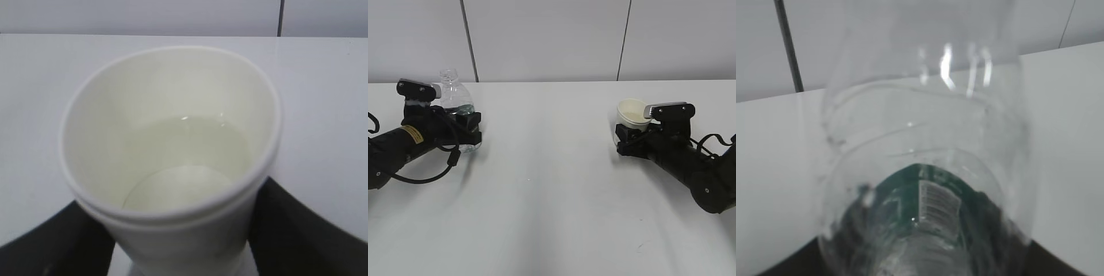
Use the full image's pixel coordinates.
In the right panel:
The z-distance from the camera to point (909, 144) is 24.4 centimetres.
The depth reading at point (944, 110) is 28.9 centimetres.
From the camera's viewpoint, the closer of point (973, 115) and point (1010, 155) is point (1010, 155).
